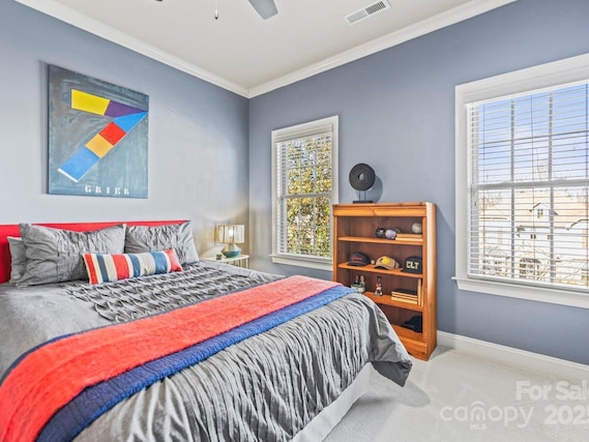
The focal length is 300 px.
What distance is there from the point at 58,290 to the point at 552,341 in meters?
3.50

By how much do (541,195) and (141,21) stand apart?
145 inches

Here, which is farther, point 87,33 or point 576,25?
point 87,33

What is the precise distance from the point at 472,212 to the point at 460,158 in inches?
18.8

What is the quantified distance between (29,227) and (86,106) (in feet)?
3.94

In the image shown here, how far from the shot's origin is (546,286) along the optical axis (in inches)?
90.0

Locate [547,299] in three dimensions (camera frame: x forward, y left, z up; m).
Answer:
(2.29, -1.90, -0.59)

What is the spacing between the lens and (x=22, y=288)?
2010 mm

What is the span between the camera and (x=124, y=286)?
2066 mm

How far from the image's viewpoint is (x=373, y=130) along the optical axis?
3.17 m

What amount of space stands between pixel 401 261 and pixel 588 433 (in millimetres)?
1608

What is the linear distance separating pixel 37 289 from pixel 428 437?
256cm

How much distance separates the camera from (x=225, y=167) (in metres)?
3.99

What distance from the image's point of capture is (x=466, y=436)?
164 centimetres

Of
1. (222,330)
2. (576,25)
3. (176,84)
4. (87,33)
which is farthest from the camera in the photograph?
(176,84)

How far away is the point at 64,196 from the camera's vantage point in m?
2.62

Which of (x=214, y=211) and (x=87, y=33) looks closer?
(x=87, y=33)

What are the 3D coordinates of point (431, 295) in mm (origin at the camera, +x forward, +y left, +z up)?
(2624, -1183, -645)

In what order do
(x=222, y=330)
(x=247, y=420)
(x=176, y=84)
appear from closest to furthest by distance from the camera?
(x=247, y=420) → (x=222, y=330) → (x=176, y=84)

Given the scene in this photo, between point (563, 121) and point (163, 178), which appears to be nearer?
point (563, 121)

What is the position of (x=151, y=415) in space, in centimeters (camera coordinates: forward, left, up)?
(83, 39, -54)

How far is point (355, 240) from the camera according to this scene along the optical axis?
2.97m

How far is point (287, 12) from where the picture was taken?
8.60 ft
